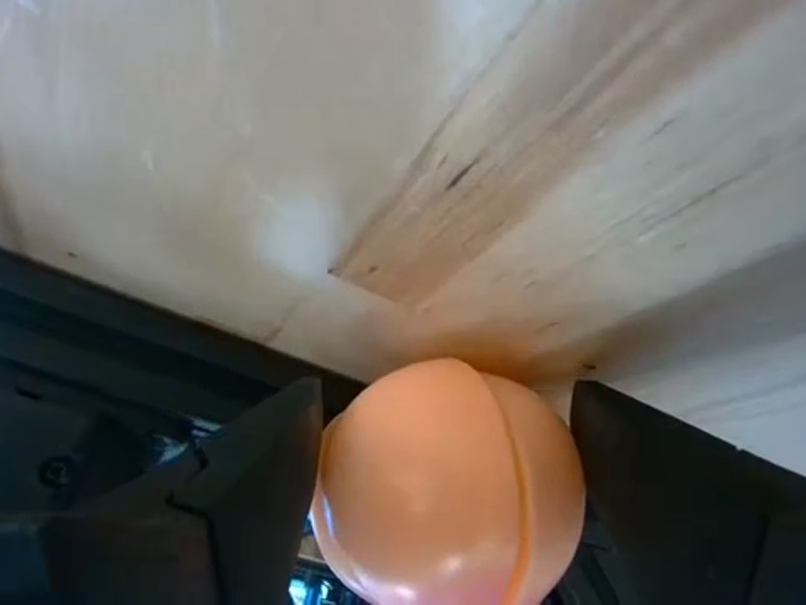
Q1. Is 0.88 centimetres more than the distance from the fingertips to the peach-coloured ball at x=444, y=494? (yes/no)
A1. no

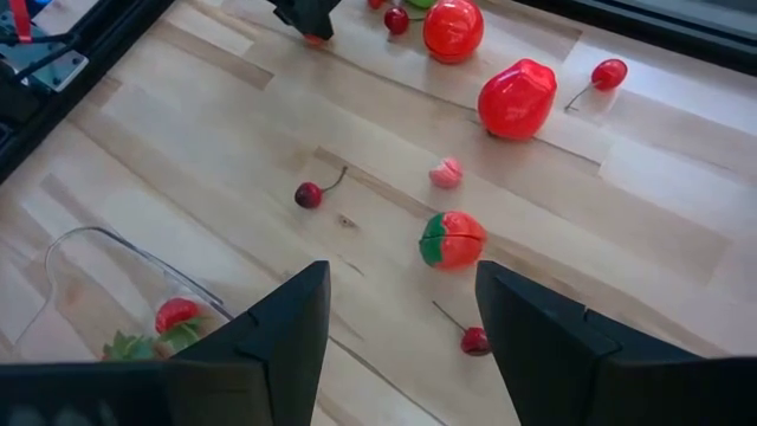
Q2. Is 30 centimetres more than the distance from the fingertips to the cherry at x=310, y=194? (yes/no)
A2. yes

